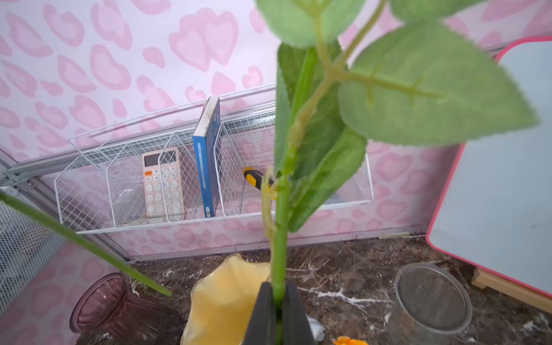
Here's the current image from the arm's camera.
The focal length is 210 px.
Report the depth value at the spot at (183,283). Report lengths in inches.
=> Approximately 23.8 inches
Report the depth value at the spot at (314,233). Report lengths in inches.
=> Approximately 23.9 inches
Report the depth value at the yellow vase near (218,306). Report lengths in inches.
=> Approximately 13.2 inches
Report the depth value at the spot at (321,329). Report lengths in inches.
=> Approximately 16.3 inches
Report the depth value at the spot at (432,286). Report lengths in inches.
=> Approximately 11.1 inches
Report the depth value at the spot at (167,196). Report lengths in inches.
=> Approximately 16.1 inches
